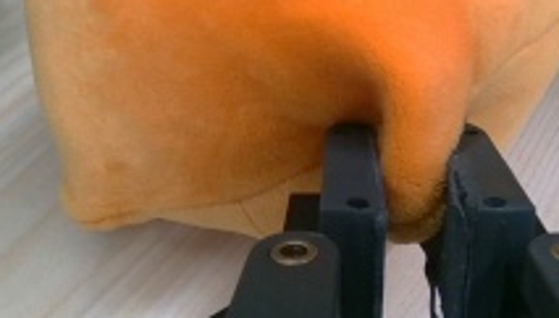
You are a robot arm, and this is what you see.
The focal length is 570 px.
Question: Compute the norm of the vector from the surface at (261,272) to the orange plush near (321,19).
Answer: Around 3.8 cm, point to point.

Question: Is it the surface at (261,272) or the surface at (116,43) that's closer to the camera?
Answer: the surface at (261,272)

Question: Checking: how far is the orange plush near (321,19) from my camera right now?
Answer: 8.4 cm from the camera.

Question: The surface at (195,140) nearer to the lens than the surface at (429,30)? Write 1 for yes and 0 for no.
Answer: 0

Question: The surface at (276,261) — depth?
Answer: Roughly 7.1 cm from the viewpoint.

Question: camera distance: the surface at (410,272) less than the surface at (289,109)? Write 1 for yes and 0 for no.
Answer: 0

